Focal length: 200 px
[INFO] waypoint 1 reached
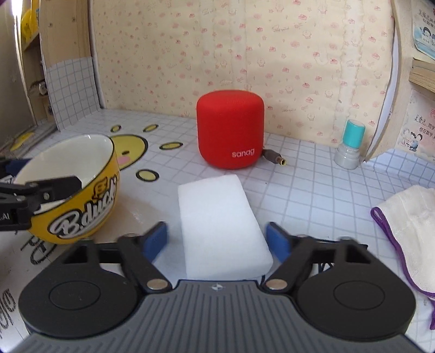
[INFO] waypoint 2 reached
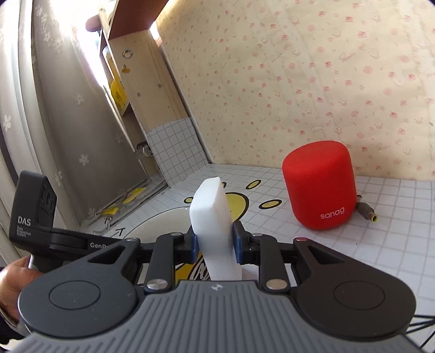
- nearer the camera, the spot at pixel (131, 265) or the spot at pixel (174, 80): The spot at pixel (131, 265).
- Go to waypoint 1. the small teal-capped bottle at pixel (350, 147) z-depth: 22.8 cm.
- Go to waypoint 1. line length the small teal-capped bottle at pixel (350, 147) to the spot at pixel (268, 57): 16.9 cm.
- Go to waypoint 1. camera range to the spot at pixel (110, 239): 15.8 cm.
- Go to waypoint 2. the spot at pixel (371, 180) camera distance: 22.9 cm.
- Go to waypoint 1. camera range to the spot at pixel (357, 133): 21.2 cm.
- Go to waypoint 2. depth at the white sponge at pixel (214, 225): 10.7 cm.
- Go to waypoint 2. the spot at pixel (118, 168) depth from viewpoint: 64.0 cm.
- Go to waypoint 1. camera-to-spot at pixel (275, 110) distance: 29.9 cm.
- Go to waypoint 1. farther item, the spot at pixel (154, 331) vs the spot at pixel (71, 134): The spot at pixel (71, 134).
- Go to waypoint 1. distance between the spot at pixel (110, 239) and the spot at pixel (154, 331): 14.7 cm.
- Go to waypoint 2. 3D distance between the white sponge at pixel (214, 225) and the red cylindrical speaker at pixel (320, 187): 11.7 cm.
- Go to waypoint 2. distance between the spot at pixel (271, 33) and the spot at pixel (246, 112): 17.0 cm.
